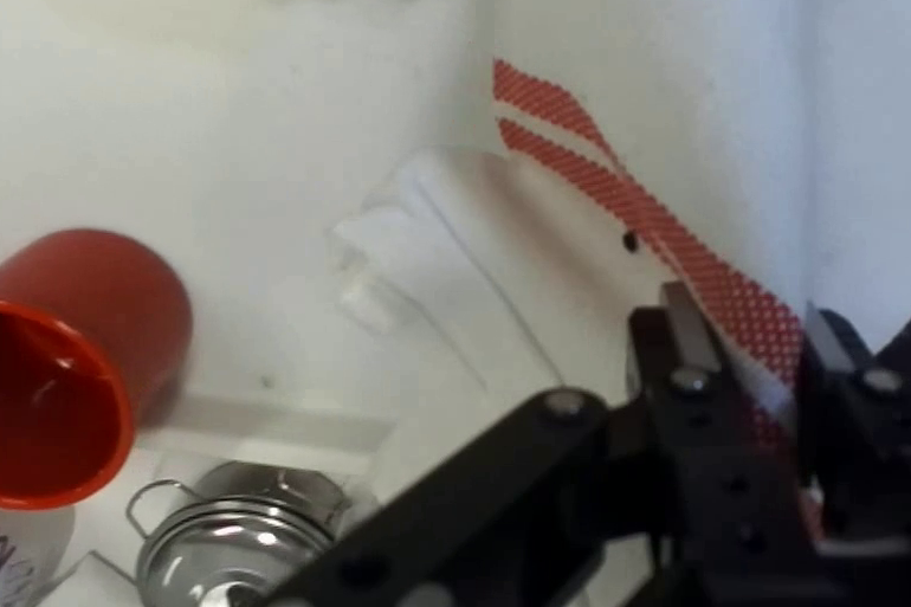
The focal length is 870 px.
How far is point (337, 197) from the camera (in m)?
0.371
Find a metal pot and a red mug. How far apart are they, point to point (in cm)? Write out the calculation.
Metal pot: at (246, 527), depth ~ 38.9 cm
Red mug: at (26, 363), depth ~ 37.2 cm
Difference in the image plane ~ 11.6 cm
Depth difference = 38.9 - 37.2 = 1.7 cm
Straight-line distance = sqrt(difference in the image plane**2 + depth difference**2) = sqrt(11.6**2 + 1.7**2) = 11.7 cm
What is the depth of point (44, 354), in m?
0.377
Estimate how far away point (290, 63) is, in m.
0.348
